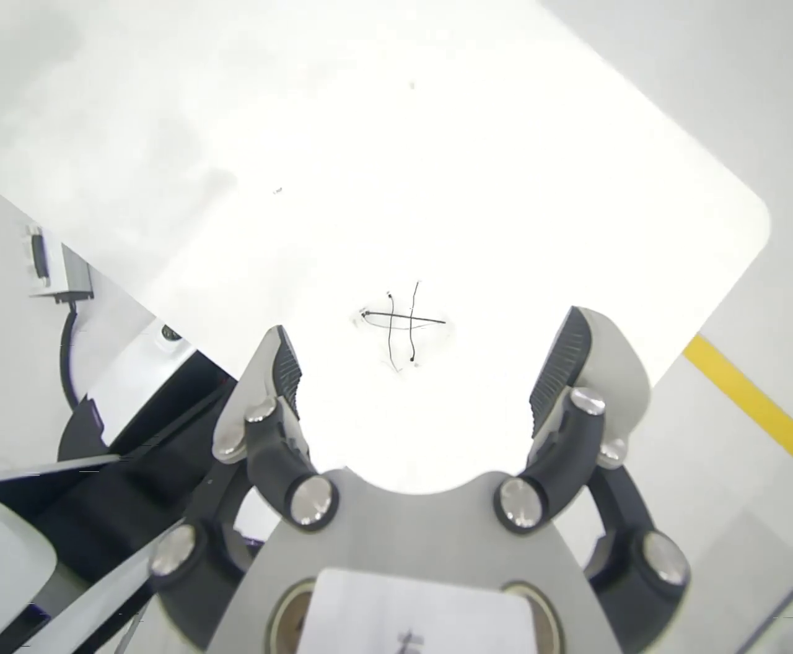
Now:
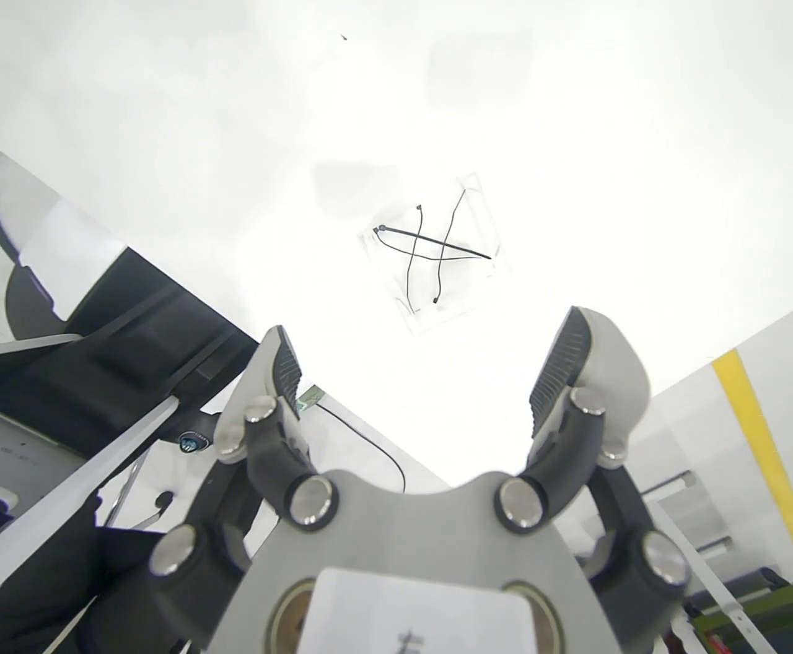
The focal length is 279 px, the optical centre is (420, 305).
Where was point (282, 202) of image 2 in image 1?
[300, 306]
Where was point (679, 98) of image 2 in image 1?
[533, 211]
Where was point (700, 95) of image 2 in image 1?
[545, 207]
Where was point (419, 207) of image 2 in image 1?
[389, 295]
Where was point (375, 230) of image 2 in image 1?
[363, 315]
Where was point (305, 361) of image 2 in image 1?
[317, 426]
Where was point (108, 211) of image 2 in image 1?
[191, 329]
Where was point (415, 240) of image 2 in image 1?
[391, 318]
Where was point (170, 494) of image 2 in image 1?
out of view
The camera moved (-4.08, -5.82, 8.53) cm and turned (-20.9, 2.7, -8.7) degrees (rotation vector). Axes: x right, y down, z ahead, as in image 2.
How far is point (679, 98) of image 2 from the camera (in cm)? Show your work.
In image 1: (533, 211)
Lens distortion: small
Without the rotation = (533, 211) rotated by (20.9, -2.7, 8.7) degrees = (563, 102)
Disparity in x = 563 - 679 = -116 px
Pixels from centre = 563 - 420 = 143 px
Depth = (focal length * move right - pixels from centre * move ahead) / disparity = (279 * (-4.08) - 143 * 8.53) / (-116) = (-1138.32 - 1219.79) / (-116) = -2358.11 / (-116) = 20.3 cm
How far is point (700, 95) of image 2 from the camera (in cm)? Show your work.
In image 1: (545, 207)
Lens distortion: small
Without the rotation = (545, 207) rotated by (20.9, -2.7, 8.7) degrees = (579, 100)
Disparity in x = 579 - 700 = -121 px
Pixels from centre = 579 - 420 = 159 px
Depth = (focal length * move right - pixels from centre * move ahead) / disparity = (279 * (-4.08) - 159 * 8.53) / (-121) = (-1138.32 - 1356.27) / (-121) = -2494.59 / (-121) = 20.6 cm
